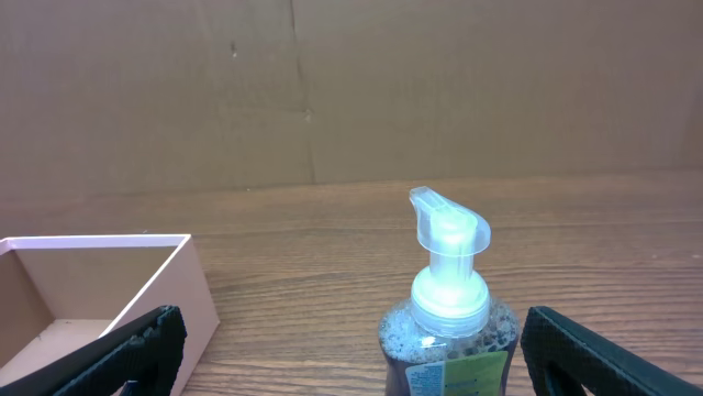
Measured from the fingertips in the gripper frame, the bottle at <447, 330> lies 51 mm right, 69 mm down and 68 mm forward.
